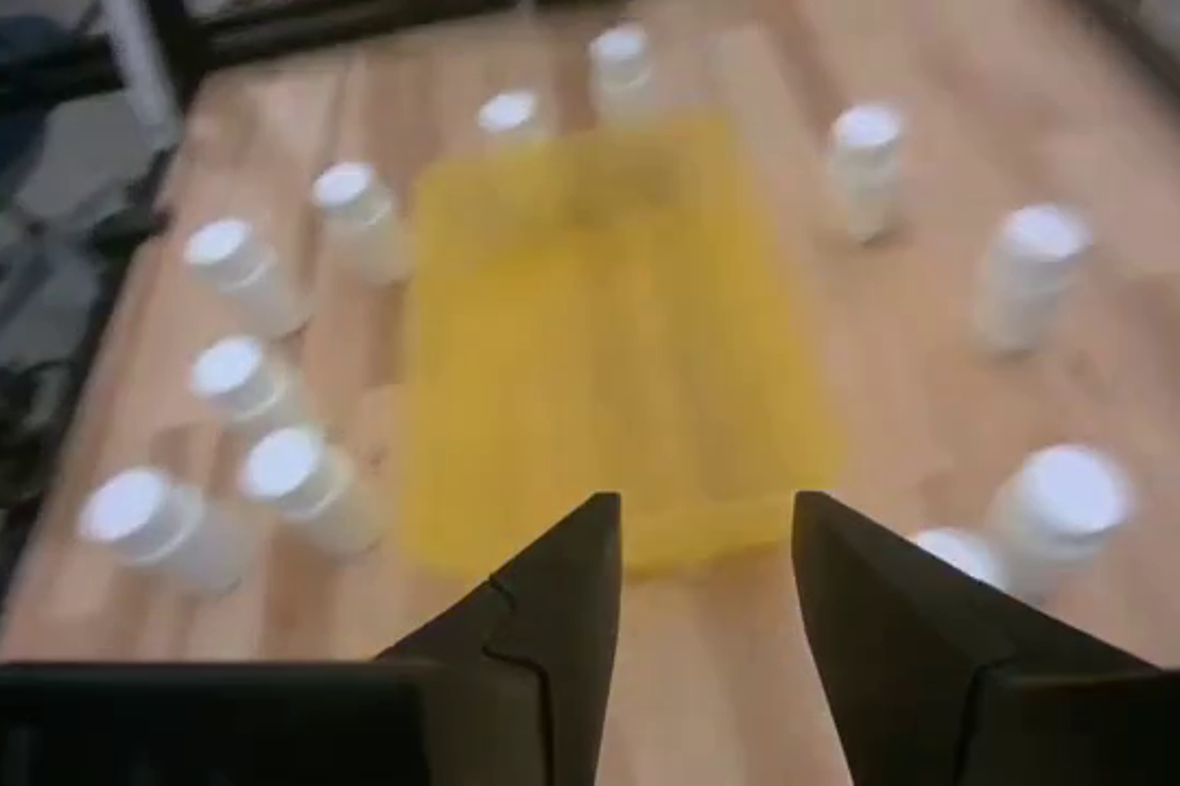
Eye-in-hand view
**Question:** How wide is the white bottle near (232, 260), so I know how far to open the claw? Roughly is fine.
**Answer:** Around 0.04 meters, I'd say.

